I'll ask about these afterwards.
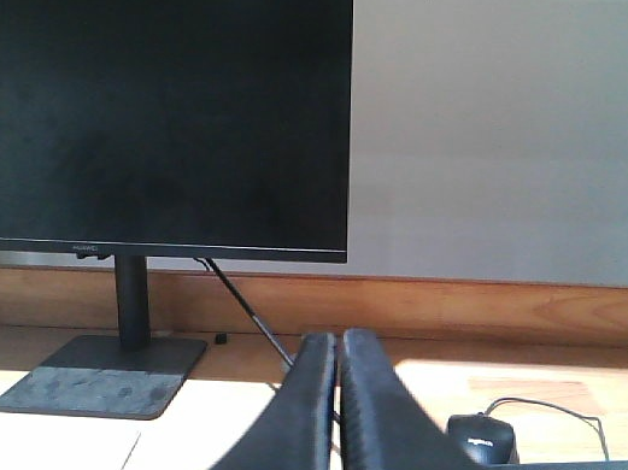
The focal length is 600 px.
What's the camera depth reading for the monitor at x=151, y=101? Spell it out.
fifty-nine centimetres

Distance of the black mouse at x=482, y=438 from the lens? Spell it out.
fifty-two centimetres

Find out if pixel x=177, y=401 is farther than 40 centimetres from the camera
yes

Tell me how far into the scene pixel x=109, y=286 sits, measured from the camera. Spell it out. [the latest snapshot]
eighty-two centimetres

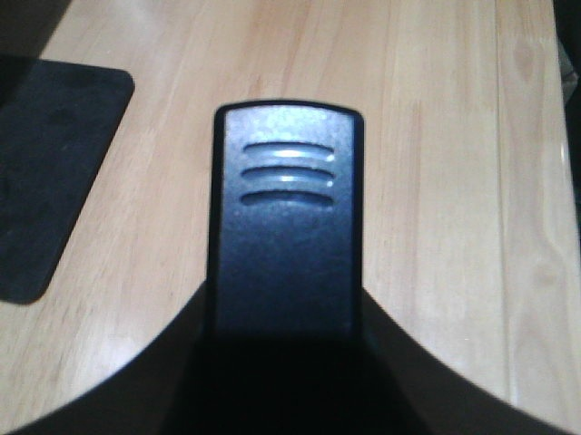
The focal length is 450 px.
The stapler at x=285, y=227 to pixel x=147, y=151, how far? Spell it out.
twenty-five centimetres

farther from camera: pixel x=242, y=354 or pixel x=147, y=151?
pixel x=147, y=151

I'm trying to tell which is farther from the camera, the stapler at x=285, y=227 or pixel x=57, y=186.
pixel x=57, y=186

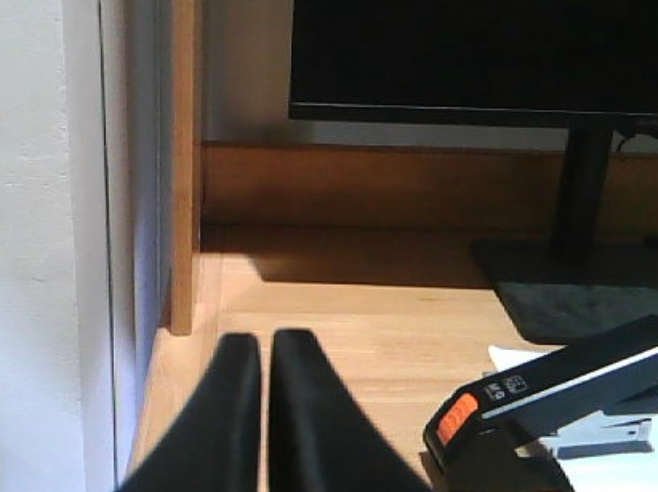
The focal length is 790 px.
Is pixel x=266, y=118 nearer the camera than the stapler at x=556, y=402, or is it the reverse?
the stapler at x=556, y=402

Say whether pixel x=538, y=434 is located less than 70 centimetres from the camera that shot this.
yes

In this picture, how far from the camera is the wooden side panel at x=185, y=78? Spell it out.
fifty centimetres

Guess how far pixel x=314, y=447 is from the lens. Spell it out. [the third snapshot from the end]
eight centimetres

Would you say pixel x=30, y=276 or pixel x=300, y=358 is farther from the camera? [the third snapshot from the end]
pixel x=30, y=276

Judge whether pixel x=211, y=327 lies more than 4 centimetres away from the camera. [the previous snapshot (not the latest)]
yes

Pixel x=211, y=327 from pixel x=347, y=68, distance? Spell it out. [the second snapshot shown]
twenty-nine centimetres

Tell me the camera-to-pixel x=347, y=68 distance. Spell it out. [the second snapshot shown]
thirty-three centimetres

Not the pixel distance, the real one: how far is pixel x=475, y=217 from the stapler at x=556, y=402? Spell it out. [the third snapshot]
thirty-seven centimetres

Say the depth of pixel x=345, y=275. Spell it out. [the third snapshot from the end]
eighty-one centimetres

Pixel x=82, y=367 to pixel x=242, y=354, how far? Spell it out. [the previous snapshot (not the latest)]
twenty-one centimetres

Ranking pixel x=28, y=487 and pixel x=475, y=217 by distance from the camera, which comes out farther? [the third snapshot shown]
pixel x=475, y=217

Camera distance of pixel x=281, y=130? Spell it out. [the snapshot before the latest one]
nine centimetres

